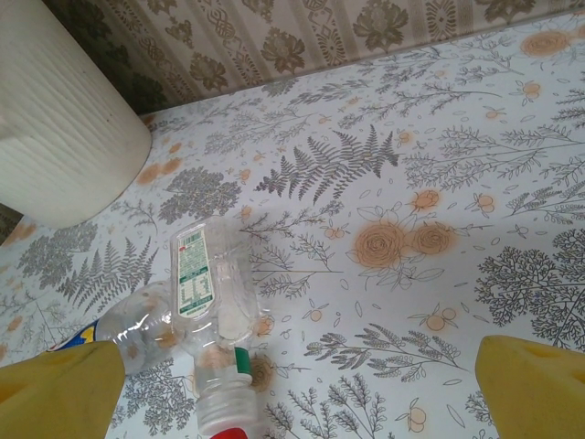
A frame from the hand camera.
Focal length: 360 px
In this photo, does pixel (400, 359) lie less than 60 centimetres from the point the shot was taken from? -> yes
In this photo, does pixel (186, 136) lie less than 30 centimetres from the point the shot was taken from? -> no
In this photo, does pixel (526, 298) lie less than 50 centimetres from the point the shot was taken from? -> yes
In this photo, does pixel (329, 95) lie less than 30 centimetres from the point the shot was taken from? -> no
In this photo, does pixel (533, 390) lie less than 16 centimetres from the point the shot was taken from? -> yes
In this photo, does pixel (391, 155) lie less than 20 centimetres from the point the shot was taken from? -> no
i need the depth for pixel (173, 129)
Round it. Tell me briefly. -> Maybe 56 centimetres.
